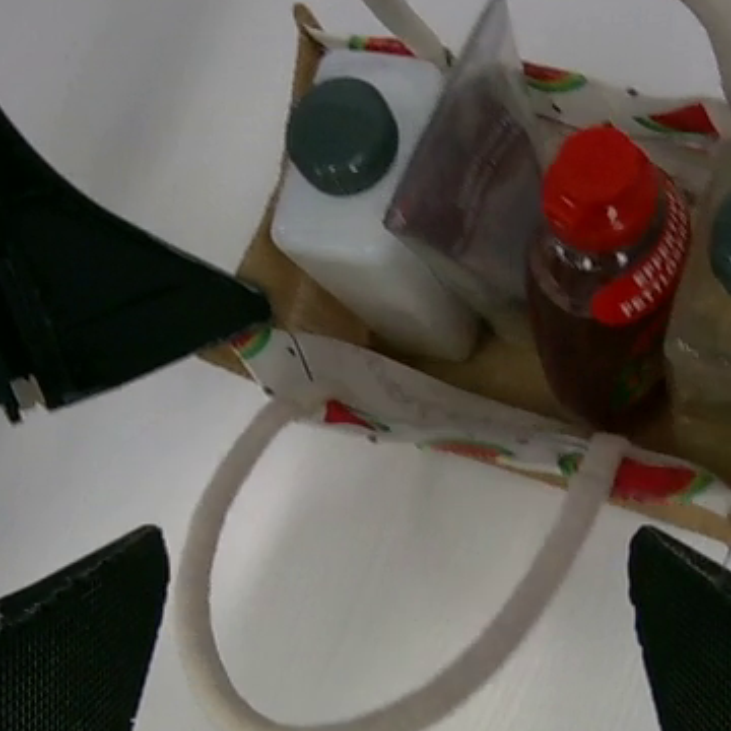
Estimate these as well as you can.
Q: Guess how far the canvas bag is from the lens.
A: 30.3 cm
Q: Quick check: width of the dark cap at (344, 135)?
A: 3.4 cm
